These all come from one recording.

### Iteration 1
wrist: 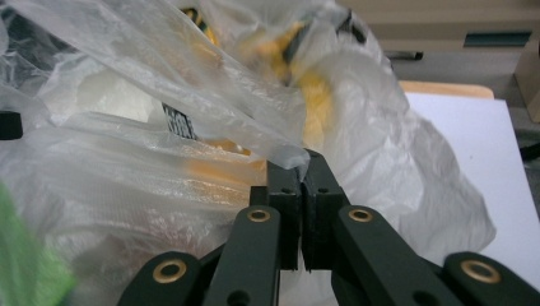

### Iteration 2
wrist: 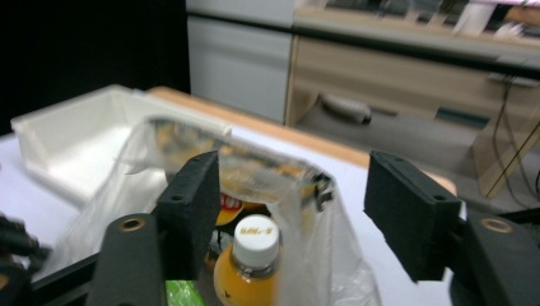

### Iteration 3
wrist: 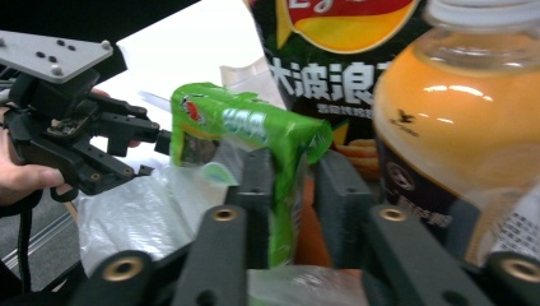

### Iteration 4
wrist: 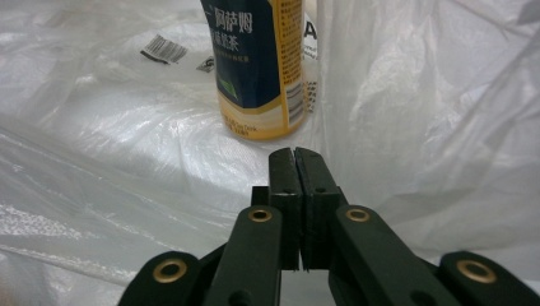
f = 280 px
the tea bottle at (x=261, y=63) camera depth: 140 millimeters
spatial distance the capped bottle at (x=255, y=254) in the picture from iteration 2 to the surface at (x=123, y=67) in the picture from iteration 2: 1725 millimeters
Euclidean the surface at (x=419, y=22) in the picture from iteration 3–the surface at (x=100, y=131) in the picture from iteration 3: 251 millimeters
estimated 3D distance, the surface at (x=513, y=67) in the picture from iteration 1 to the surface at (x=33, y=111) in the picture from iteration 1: 2310 millimeters
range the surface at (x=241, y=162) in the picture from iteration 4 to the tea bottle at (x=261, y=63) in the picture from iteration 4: 63 millimeters
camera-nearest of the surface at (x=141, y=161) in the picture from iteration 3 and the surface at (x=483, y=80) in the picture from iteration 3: The surface at (x=483, y=80) in the picture from iteration 3
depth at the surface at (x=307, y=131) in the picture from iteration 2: 1870 millimeters
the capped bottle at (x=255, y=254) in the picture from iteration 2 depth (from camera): 174 millimeters
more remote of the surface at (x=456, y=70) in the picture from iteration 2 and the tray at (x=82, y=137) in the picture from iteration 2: The surface at (x=456, y=70) in the picture from iteration 2
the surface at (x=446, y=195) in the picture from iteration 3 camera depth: 96 millimeters
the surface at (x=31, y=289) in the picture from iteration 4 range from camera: 136 millimeters
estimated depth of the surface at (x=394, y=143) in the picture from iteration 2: 1814 millimeters
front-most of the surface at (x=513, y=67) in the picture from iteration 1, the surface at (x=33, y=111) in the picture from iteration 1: The surface at (x=33, y=111) in the picture from iteration 1
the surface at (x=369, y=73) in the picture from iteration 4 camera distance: 216 millimeters
